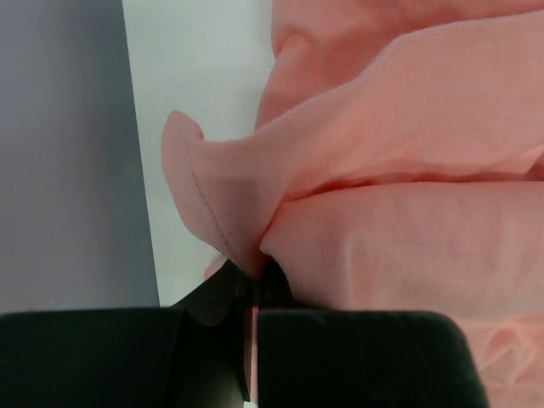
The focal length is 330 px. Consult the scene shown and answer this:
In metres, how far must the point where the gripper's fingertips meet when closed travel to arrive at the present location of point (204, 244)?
0.07

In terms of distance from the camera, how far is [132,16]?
163 mm

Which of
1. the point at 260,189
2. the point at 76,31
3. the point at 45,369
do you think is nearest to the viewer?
the point at 45,369

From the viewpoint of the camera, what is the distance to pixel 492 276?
0.12 meters

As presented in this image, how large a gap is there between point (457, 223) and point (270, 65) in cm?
10.6

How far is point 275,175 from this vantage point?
11.1 cm

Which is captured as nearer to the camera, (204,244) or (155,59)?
(155,59)

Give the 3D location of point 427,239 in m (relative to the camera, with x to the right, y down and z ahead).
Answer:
(0.053, 0.011, 0.115)

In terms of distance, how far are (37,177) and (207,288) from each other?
0.434 feet

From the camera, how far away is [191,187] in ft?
0.35

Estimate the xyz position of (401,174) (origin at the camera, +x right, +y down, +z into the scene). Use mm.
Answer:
(51, -14, 132)

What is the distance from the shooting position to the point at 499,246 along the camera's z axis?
121mm

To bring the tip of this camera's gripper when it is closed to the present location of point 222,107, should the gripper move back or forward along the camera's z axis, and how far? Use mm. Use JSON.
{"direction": "forward", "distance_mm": 20}

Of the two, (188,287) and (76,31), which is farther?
(188,287)

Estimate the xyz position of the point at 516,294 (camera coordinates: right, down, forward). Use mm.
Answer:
(91, 32, 123)

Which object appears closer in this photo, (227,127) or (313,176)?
(313,176)

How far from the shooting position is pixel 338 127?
0.11 metres

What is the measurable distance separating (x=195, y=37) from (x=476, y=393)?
0.17 m

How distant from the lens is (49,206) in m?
0.17

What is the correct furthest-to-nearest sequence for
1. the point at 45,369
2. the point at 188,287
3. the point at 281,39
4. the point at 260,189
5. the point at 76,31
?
the point at 188,287, the point at 76,31, the point at 281,39, the point at 260,189, the point at 45,369

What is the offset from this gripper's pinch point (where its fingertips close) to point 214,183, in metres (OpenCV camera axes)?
(-0.013, -0.024, -0.043)

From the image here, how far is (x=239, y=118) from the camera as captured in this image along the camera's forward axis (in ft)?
0.56

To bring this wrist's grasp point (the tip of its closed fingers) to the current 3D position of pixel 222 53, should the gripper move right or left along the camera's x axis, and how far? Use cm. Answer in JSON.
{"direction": "left", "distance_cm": 1.9}

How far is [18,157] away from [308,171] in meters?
0.14

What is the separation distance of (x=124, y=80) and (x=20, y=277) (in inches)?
4.56

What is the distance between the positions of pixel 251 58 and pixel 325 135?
0.07 meters

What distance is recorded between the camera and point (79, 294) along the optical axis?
0.668 ft
